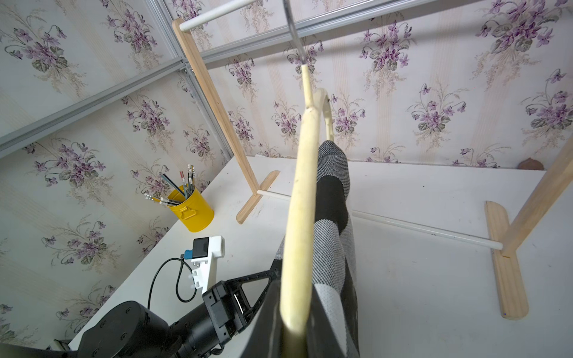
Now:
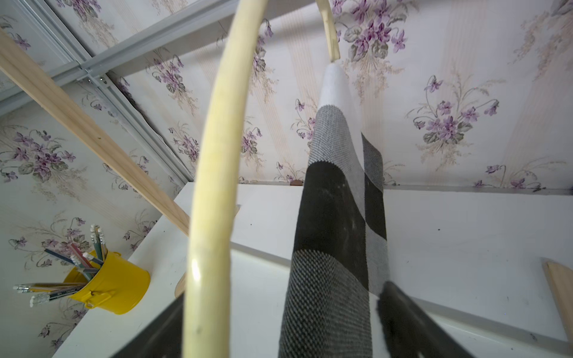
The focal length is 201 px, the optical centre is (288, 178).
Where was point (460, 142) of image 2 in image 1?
[442, 130]
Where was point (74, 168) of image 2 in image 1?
[168, 130]
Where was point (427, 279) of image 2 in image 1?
[412, 211]
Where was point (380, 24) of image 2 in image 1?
[393, 50]
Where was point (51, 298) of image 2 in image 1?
[168, 202]
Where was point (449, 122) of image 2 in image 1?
[435, 116]
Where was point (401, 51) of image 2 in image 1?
[405, 67]
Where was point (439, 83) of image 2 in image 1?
[428, 89]
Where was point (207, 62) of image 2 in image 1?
[273, 64]
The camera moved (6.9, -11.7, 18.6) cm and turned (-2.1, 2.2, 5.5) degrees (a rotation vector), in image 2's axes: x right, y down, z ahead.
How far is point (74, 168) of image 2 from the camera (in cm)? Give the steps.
In image 1: (168, 130)
Lens distortion: small
With the camera's turn undone = (168, 130) rotated by (2.1, -2.2, -5.5) degrees = (152, 133)
Disparity in x = 152 - 74 = 78 px
Pixels from centre = 152 - 288 = -136 px
Depth = (focal length * move right - pixels from centre * move ahead) / disparity = (201 * 6.9 - (-136) * 18.6) / 78 = (1386.9 - (-2529.6)) / 78 = 3916.5 / 78 = 50.2 cm
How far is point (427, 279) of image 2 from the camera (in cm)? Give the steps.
In image 1: (412, 211)
Lens distortion: small
With the camera's turn undone = (412, 211) rotated by (2.1, -2.2, -5.5) degrees = (403, 192)
Disparity in y = 192 - 279 = -87 px
Pixels from centre = 192 - 178 = 14 px
Depth = (focal length * move down - pixels from centre * move ahead) / disparity = (201 * (-11.7) - 14 * 18.6) / (-87) = (-2351.7 - 260.4) / (-87) = -2612.1 / (-87) = 30.0 cm
